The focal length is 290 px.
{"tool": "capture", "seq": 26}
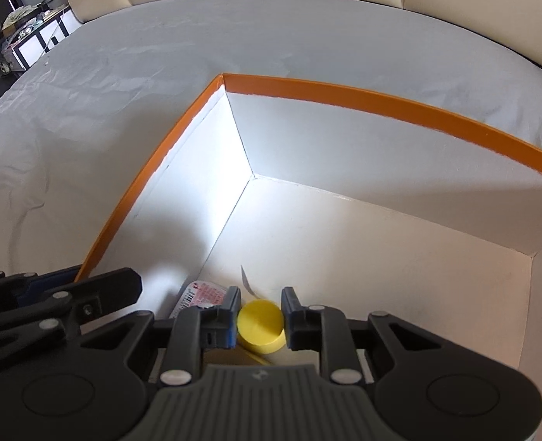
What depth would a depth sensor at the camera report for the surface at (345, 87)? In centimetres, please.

Approximately 15.8 cm.

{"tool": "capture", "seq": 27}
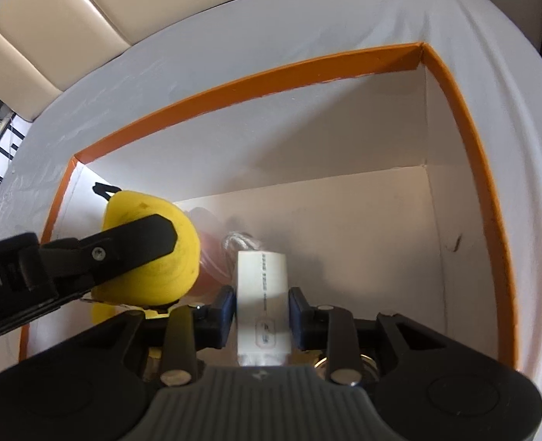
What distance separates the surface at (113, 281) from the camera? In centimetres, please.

Roughly 10.8 cm.

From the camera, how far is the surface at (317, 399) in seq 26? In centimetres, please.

It's 4.9 cm away.

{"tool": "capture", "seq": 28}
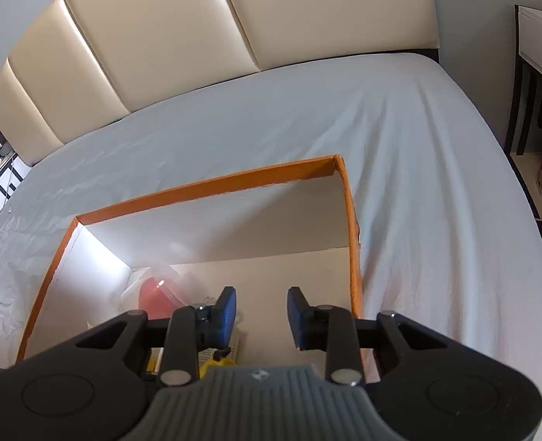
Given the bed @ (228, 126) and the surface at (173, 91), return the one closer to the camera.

The bed @ (228, 126), I think.

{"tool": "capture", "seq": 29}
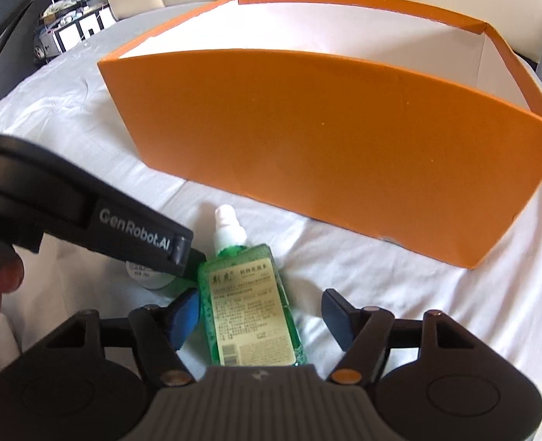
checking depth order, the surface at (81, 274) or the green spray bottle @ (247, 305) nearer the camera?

It looks like the green spray bottle @ (247, 305) is nearer.

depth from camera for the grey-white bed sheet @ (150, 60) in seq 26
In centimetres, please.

Somewhere near 47.3 cm.

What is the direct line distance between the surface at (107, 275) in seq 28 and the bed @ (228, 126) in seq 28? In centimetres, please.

Around 35.7 cm.

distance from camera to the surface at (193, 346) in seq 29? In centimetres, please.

Somewhere near 15.5 cm.

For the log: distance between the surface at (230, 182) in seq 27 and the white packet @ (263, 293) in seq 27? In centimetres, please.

Estimated: 15.2 cm.

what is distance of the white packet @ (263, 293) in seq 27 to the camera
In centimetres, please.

Roughly 13.1 cm.

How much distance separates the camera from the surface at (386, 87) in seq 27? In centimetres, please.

Depth: 14.6 cm.

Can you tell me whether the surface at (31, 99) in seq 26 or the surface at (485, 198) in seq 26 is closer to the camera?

Closer: the surface at (485, 198) in seq 26

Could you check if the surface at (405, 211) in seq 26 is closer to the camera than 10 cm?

No.

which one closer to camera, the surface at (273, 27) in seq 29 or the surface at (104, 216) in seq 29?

The surface at (104, 216) in seq 29.

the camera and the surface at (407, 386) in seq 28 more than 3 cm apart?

Yes.

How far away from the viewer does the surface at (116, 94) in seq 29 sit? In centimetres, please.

19.1 cm.

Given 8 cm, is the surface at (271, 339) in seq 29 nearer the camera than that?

No.

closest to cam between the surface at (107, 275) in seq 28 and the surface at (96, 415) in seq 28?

The nearer one is the surface at (96, 415) in seq 28.

